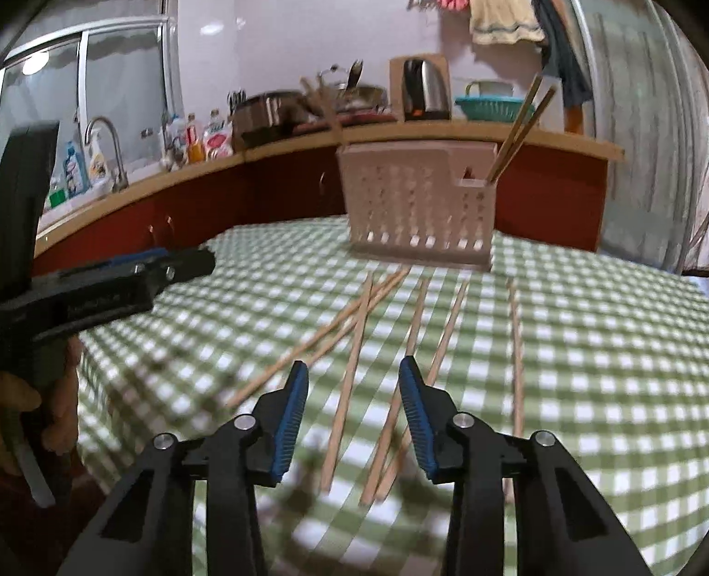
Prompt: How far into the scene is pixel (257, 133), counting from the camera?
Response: ~935 mm

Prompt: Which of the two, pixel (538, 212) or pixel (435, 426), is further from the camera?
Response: Pixel (538, 212)

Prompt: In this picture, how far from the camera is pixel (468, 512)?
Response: ~45 mm

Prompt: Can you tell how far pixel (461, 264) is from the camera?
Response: ~318 mm

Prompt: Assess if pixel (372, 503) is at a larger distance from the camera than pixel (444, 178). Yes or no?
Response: No

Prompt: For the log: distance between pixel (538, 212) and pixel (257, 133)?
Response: ~990 mm

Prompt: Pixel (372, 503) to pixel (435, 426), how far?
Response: ~78 mm

